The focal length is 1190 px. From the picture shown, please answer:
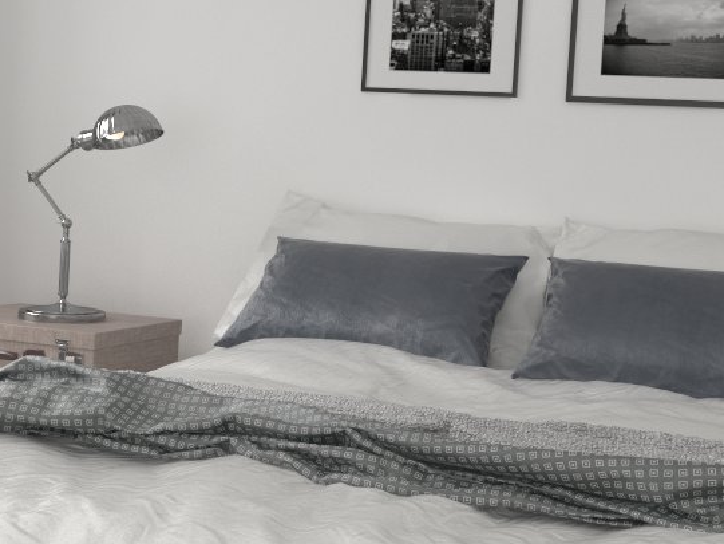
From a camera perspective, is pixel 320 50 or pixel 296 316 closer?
pixel 296 316

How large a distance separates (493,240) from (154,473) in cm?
178

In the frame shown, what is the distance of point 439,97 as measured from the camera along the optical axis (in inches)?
156

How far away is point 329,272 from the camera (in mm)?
3505

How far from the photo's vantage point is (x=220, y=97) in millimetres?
4254

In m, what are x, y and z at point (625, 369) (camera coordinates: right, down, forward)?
(0.69, 0.26, 3.08)

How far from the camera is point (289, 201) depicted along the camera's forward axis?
4.05 meters

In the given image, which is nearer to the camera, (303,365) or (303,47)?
(303,365)

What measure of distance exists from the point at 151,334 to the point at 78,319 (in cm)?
24

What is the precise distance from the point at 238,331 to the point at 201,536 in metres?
1.71

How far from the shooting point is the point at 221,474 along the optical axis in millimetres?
2034

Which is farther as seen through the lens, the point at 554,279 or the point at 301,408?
the point at 554,279

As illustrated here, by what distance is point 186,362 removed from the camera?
3322 mm

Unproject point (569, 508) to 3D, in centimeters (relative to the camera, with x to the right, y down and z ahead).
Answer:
(34, 39, 192)

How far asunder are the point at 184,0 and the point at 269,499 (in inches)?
107

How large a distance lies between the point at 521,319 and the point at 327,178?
0.96 metres

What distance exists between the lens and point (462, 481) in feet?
6.73

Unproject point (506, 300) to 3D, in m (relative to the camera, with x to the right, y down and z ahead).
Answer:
(0.43, 0.09, 3.54)

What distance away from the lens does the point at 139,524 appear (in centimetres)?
185

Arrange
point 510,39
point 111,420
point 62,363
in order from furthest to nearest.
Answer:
1. point 510,39
2. point 62,363
3. point 111,420

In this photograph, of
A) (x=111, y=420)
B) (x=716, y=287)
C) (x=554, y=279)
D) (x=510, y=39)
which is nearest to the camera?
(x=111, y=420)

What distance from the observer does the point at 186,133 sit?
431cm

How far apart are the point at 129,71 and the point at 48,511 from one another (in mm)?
2732
